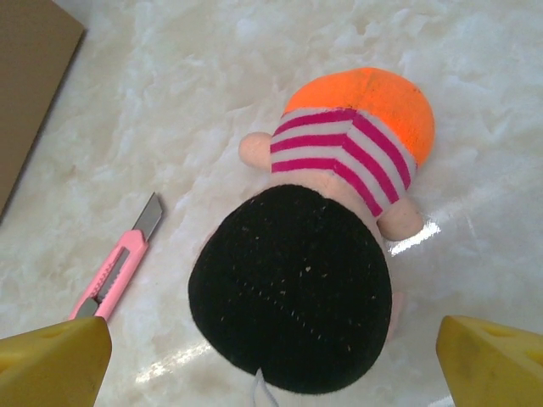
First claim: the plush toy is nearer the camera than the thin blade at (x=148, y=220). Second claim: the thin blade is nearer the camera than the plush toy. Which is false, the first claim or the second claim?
the second claim
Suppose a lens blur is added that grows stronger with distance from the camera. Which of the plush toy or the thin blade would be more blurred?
the thin blade
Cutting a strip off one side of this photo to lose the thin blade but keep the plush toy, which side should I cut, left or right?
left
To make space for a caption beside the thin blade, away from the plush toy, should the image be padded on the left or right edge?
left
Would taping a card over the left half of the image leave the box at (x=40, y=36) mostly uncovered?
no
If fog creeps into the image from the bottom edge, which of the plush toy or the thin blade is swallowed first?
the plush toy
